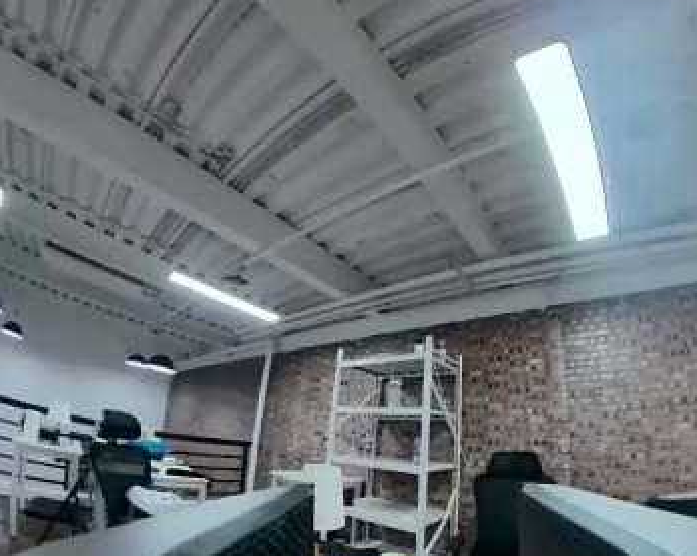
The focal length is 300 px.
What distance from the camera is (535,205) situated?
2.030m

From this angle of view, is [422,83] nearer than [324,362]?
Yes

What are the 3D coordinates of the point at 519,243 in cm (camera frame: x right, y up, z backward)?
(148.6, 35.7, -243.9)

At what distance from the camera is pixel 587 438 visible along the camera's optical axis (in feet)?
4.878

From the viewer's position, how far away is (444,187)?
1778mm

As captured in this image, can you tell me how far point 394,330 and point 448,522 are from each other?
1.970 meters

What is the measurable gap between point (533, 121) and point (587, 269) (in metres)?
1.196

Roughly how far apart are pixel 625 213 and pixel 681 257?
1.905 feet

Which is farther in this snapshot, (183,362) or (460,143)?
(183,362)

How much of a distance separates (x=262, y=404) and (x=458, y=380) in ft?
9.728

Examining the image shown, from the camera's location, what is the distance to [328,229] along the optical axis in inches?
109.53

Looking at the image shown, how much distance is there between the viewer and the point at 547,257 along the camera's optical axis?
1991mm

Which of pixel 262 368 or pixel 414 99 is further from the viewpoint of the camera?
pixel 262 368

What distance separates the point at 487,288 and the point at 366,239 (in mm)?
1165

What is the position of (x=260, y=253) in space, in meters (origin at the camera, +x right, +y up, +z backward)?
(-0.731, 0.208, -2.583)

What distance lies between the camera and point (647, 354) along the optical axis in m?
1.447

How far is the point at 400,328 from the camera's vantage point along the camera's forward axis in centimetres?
313.5

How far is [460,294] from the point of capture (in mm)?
2809

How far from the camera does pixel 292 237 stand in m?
2.298

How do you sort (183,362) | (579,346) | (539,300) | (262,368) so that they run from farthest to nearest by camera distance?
(183,362)
(262,368)
(539,300)
(579,346)

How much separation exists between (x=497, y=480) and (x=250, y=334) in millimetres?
4101

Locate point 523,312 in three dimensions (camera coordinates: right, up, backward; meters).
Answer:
(1.482, -0.249, -2.294)

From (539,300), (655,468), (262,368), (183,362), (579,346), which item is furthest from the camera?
(183,362)
